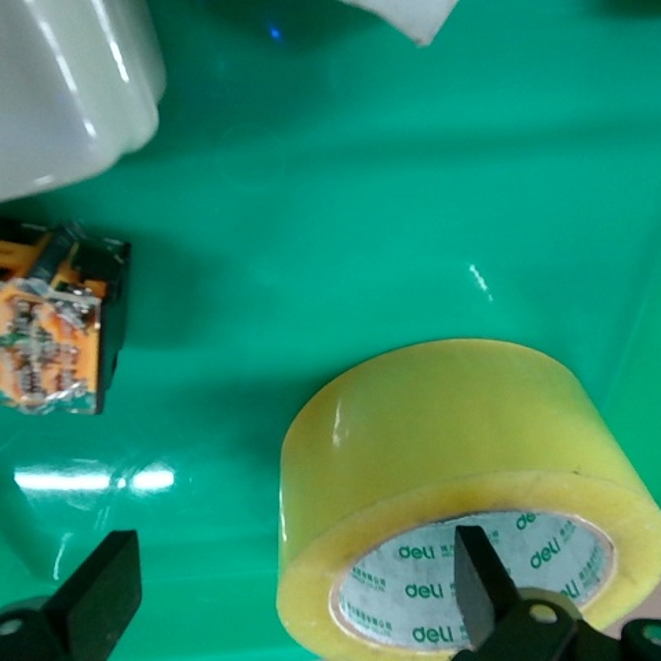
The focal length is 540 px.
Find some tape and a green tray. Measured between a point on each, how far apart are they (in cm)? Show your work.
Tape: at (434, 437), depth ≈ 13.2 cm
Green tray: at (539, 179), depth ≈ 12.8 cm
Gap across the image ≈ 6.7 cm
Depth gap = 13.2 − 12.8 = 0.4 cm
Distance = √(gap across the image² + depth gap²) = √(6.7² + 0.4²) = 6.7 cm
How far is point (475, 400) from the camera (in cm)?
13.9
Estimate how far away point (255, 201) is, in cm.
12.6
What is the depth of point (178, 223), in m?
0.128
